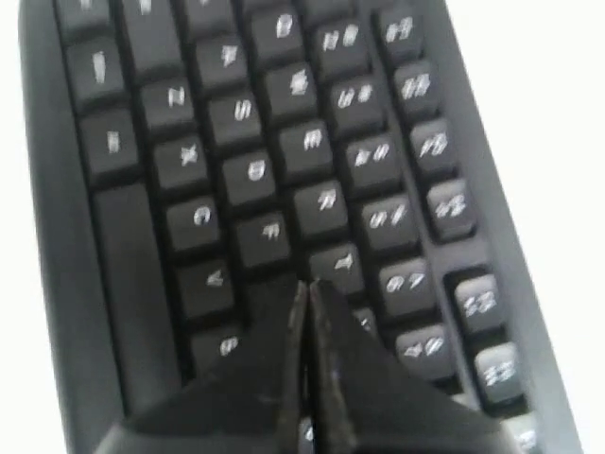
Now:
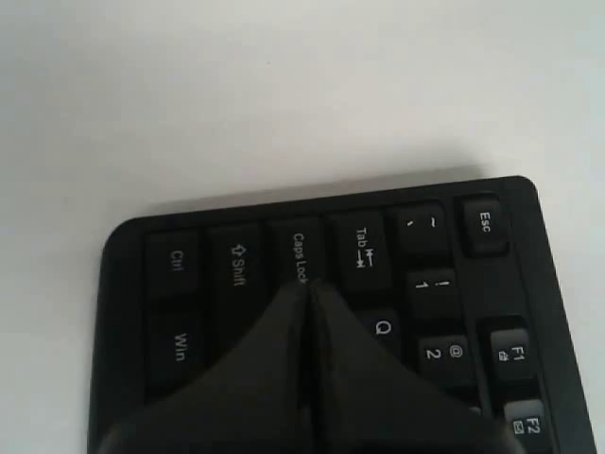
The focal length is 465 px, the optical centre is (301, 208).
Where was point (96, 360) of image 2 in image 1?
[26, 104]
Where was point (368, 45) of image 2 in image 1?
out of view
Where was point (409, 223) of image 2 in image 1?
out of view
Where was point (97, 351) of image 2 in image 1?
[26, 96]
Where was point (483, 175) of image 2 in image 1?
out of view
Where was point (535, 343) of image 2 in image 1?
[417, 30]
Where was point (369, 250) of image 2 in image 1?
out of view
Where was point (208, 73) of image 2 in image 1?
out of view
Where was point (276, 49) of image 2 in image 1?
out of view
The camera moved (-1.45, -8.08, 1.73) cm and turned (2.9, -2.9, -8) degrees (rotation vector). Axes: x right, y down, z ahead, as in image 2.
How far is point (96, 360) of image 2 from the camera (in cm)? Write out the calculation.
In image 1: (26, 104)
Lens distortion: small
Without the rotation = (26, 104) rotated by (-2.9, 2.9, 8) degrees = (74, 97)
Shift in y = 97 − 360 = -263 px
Pixels from centre = 97 − 208 = -111 px
Depth = (focal length × move down − pixels from centre × move ahead) ÷ shift = (465 × (-8.08) − (-111) × 1.73) ÷ (-263) = (-3757.2 − (-192.03)) ÷ (-263) = -3565.17 ÷ (-263) = 13.6 cm
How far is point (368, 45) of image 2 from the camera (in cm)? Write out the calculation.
In image 1: out of view, so can't triangulate
Depth by eye ≈ 17.4 cm
